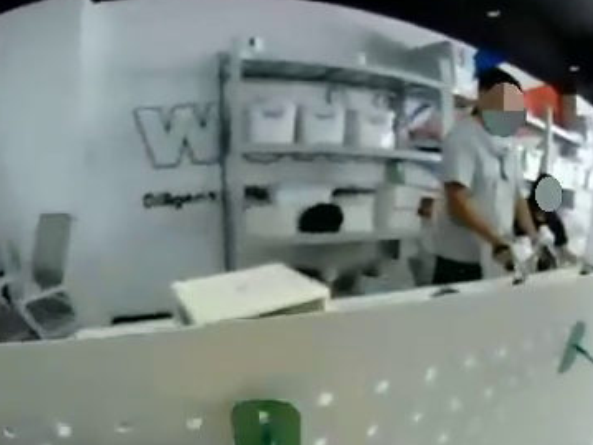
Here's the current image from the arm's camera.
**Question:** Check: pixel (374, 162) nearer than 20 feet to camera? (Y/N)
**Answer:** Y

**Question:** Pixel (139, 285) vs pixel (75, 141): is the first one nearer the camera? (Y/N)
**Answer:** N

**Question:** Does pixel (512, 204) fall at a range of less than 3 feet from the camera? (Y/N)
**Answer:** N

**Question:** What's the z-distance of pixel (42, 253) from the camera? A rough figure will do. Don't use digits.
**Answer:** five feet

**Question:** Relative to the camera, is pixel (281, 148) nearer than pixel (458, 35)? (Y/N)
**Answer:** Y

